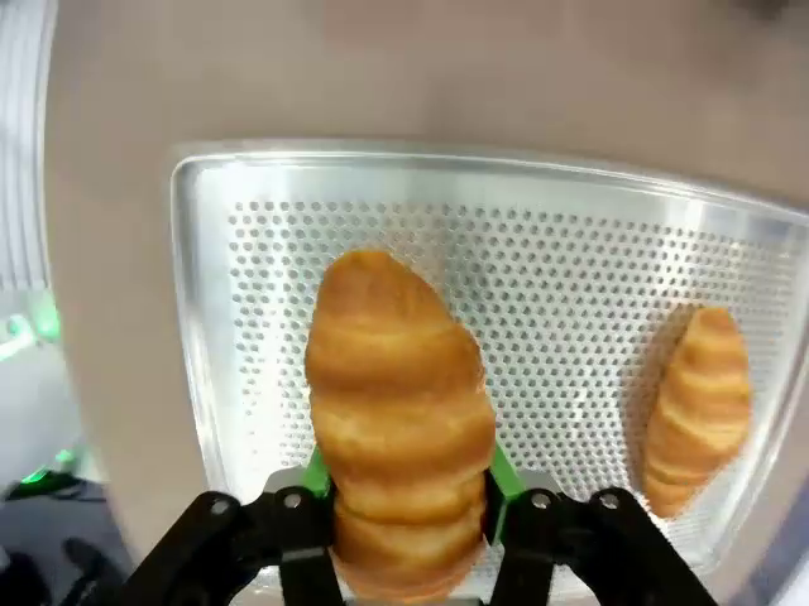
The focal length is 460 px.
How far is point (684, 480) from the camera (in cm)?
22.5
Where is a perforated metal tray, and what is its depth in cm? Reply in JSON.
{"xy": [574, 265], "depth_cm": 22.6}
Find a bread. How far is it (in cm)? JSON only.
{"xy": [402, 415], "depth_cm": 10.2}
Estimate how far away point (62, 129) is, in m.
0.205
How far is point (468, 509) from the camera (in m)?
0.106
